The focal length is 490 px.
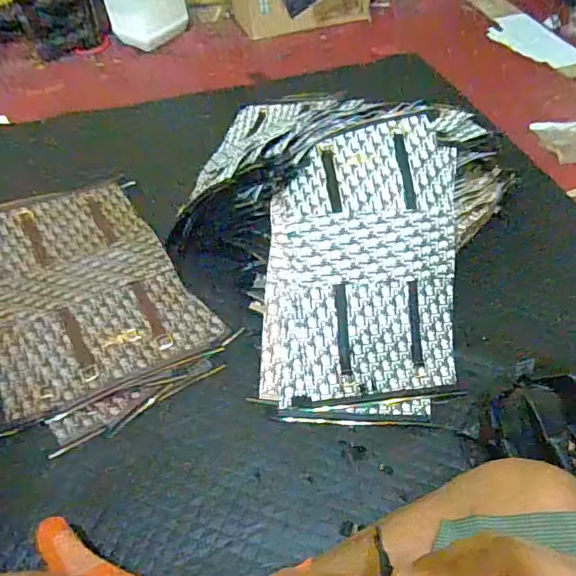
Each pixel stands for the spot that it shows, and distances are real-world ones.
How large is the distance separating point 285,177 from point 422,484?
0.48 meters

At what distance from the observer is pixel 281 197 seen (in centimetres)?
73.9

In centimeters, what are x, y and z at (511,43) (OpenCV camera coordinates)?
(68.2, -73.1, 149.7)

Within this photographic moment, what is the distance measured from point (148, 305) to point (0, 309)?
20.9 centimetres

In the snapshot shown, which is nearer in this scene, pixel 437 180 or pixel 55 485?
pixel 55 485

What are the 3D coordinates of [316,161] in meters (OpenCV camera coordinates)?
(0.048, -0.184, 0.763)

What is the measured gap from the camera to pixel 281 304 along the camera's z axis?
0.69 metres

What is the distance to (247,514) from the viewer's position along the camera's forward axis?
0.59 m

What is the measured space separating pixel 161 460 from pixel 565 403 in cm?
54.8

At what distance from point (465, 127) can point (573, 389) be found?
0.47 meters

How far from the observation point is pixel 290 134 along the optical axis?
2.740 feet

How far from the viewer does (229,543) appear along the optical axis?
0.57 m

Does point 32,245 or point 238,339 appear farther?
point 32,245

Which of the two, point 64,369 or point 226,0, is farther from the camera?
point 226,0

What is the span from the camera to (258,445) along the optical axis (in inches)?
25.72

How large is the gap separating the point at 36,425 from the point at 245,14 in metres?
1.21

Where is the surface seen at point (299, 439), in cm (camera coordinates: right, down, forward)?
(1.8, 20.8, 65.8)

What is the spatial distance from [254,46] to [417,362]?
3.709 feet

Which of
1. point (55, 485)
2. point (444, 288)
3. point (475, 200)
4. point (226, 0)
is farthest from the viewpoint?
point (226, 0)

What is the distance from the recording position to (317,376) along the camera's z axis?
0.67m

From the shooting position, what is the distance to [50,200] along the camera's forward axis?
975 mm

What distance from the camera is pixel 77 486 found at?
24.72 inches

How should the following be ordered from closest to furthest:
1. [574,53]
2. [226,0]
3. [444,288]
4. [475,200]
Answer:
[444,288] → [475,200] → [574,53] → [226,0]
